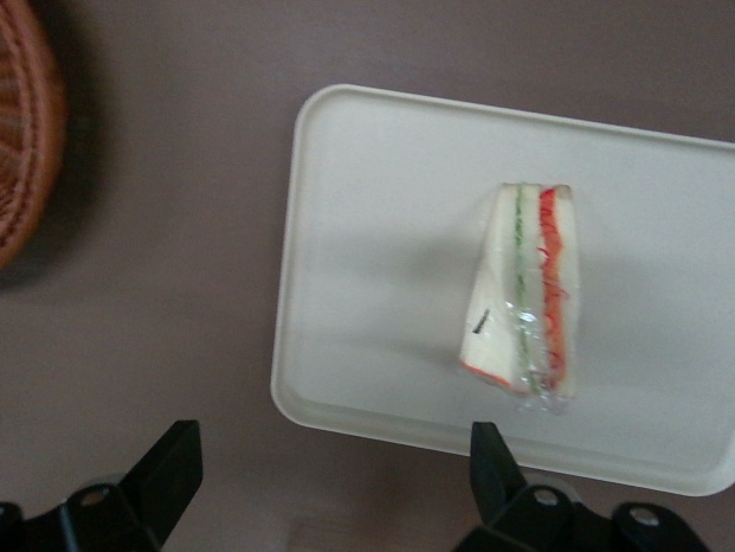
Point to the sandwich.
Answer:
(524,295)

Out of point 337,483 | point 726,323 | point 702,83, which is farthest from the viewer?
point 337,483

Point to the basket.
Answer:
[18, 132]

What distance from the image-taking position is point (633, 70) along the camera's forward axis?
0.960ft

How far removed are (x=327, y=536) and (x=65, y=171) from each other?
1.249 ft

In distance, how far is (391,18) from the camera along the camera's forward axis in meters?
0.302

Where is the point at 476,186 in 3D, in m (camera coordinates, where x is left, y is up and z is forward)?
(-0.077, 0.063, 0.322)

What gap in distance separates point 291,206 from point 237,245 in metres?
0.056

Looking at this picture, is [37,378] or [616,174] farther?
[37,378]

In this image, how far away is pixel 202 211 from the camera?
351 mm

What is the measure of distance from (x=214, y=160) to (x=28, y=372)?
0.263m

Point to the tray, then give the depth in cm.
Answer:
(371, 274), 34.8 cm

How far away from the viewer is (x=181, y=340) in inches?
15.09

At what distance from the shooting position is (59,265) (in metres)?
0.376

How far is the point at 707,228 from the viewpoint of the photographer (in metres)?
0.312

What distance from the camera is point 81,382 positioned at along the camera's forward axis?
0.405 metres

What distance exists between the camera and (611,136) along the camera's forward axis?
304 mm

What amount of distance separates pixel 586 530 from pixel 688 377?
31.3cm

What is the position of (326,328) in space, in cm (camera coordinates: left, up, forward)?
(3.3, -4.2, 36.4)

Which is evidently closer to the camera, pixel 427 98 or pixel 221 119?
pixel 427 98
